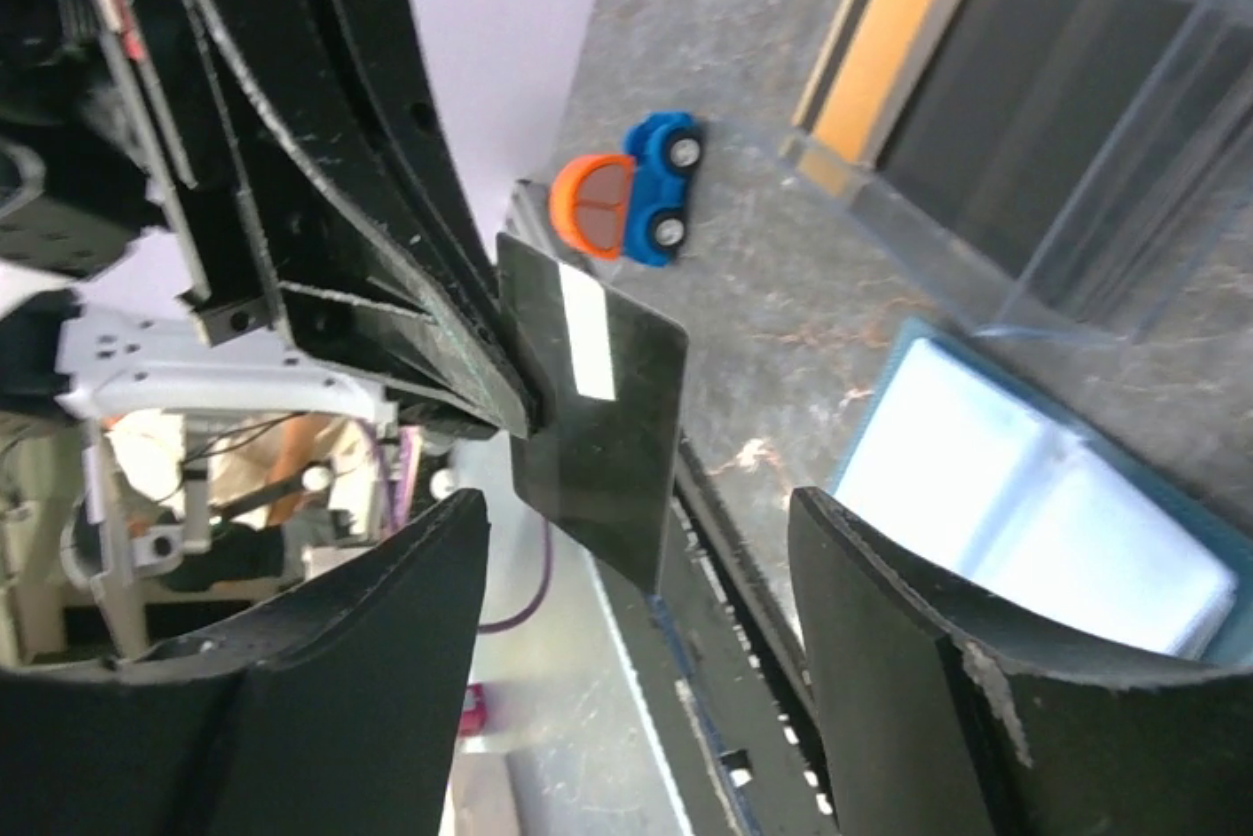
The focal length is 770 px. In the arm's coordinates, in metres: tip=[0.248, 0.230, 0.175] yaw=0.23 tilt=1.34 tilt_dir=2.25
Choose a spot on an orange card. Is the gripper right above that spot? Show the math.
Orange card: pixel (870, 64)
Spot straight below the gripper: (1110, 517)
Error right in the image ≈ -0.080 m
Error up in the image ≈ 0.196 m
Image right, in the arm's axes = (cos(yaw), sin(yaw)) = (cos(0.23), sin(0.23)) = (0.974, 0.228)
Image up, in the arm's axes = (-sin(yaw), cos(yaw)) = (-0.228, 0.974)
Move = error right × image right + error up × image up = -0.080 × (0.974, 0.228) + 0.196 × (-0.228, 0.974) = (-0.123, 0.173) m
Target = tip + move = (0.248, 0.230) + (-0.123, 0.173) = (0.125, 0.403) m
Length of the move = √((-0.123)² + 0.173²) = 0.212 m
Lined up (within 0.02 m)? 0.212 ≥ 0.02, so no
